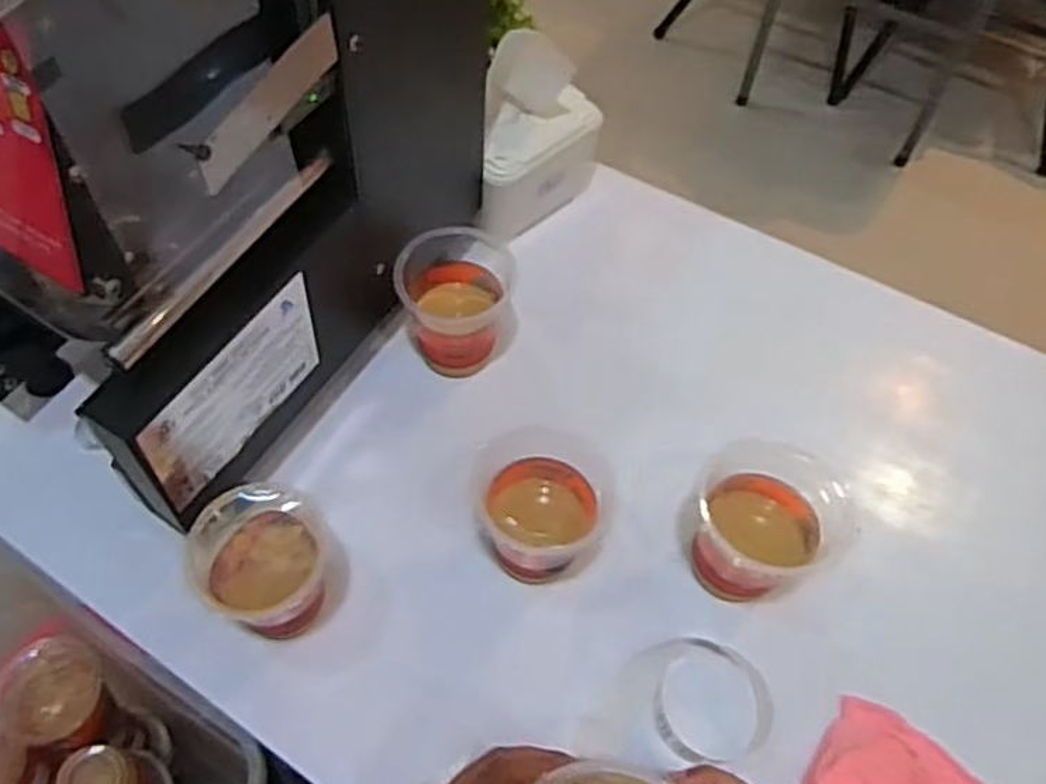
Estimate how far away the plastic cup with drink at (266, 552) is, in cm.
59.5
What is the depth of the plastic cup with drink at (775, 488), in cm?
58.9
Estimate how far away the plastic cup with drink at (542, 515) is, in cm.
60.2
